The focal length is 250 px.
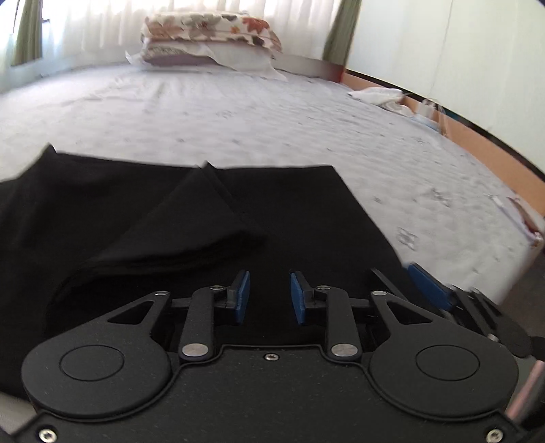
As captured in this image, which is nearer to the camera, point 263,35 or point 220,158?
point 220,158

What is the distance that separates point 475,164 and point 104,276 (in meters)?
1.044

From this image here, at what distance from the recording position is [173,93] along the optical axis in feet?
2.000

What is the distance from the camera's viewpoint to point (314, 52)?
1592mm

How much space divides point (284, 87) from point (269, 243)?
0.949 metres

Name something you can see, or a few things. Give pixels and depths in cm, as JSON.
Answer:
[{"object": "bed", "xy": [273, 119], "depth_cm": 52.4}]

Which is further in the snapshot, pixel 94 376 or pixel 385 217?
pixel 385 217

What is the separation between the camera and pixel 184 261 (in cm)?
16.3

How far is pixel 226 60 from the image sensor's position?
42.29 inches

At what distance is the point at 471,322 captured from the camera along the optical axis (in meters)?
0.130

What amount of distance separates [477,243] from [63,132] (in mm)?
708

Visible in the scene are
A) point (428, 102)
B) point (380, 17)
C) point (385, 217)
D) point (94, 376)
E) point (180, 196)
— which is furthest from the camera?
point (380, 17)

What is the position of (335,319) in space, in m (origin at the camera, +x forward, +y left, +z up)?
(0.075, -0.020, -0.034)

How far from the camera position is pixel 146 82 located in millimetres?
714

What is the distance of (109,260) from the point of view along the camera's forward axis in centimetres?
14.1

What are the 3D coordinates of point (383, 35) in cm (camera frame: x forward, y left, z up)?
(116.3, -68.6, 110.5)

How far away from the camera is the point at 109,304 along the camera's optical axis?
12.8cm

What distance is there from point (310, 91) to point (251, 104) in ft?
1.658
